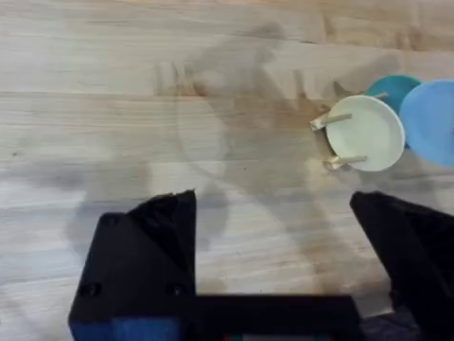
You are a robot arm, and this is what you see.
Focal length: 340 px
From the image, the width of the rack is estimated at 11 centimetres.
